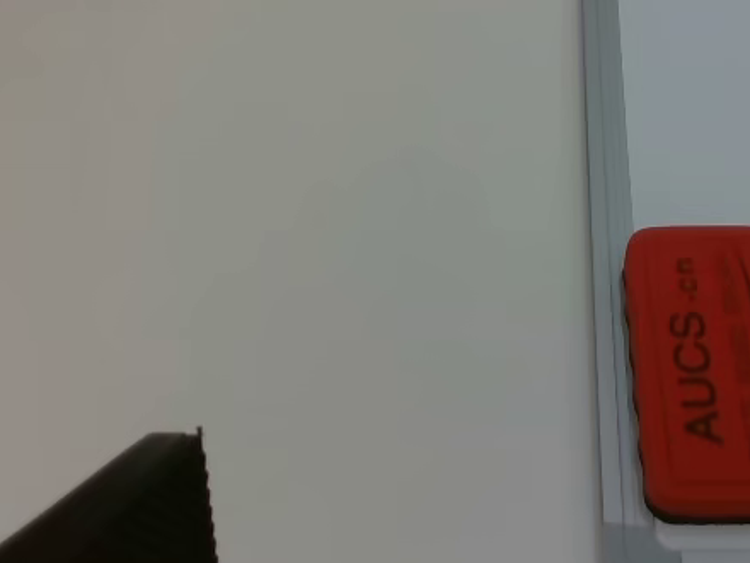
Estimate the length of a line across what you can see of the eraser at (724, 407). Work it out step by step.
Physical size ≈ 10.6 cm
Edges: (707, 225), (736, 523)
Apparent size = √((736 - 707)² + (523 - 225)²) = 299 px
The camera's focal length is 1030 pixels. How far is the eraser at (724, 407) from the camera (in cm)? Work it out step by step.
Depth = focal length × physical size / apparent size = 1030 × 10.6 / 299 = 36.5 cm
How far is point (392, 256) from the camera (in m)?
0.388
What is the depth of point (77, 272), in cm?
38.4
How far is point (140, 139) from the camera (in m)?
0.424
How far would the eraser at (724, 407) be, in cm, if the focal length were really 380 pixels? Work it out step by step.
Depth = focal length × physical size / apparent size = 380 × 10.6 / 299 = 13.5 cm
